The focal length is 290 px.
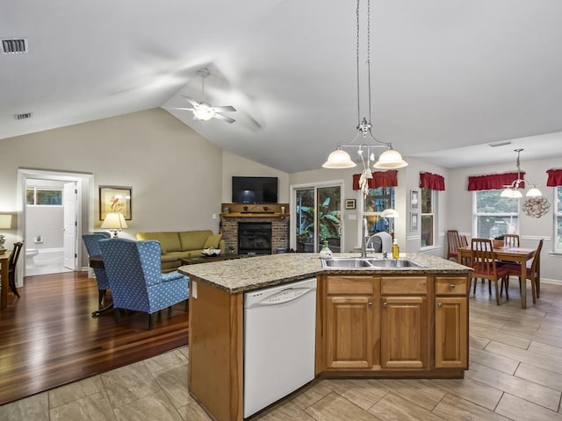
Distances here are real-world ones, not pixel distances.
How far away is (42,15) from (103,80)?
165 centimetres

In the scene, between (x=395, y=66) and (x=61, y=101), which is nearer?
(x=395, y=66)

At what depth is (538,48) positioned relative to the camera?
9.03ft

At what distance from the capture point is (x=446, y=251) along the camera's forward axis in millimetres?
6859

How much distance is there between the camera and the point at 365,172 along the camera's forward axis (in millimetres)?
2678

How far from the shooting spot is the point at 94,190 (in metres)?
5.89

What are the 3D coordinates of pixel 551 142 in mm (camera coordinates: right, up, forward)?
(4091, 1031, 4465)

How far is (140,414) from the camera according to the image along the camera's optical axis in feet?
6.14

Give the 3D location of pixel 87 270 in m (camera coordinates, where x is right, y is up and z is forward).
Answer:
(-4.05, -1.26, 6.16)

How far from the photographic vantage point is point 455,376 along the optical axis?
2.27 metres

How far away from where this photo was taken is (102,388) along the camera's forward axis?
2.13m

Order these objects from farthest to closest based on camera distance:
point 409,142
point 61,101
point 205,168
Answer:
point 205,168
point 409,142
point 61,101

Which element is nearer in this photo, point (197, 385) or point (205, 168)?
point (197, 385)

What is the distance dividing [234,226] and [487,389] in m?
6.18

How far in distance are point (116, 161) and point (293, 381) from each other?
5.88 meters

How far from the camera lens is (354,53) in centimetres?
330

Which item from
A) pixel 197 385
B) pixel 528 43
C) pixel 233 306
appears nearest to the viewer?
pixel 233 306

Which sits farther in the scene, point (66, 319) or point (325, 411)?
point (66, 319)

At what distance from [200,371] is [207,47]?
3374mm

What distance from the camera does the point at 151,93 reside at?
507cm

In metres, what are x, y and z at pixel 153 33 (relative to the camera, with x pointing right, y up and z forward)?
(-1.24, 1.71, 2.86)

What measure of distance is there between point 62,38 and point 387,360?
3702 millimetres

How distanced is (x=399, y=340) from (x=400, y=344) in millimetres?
32
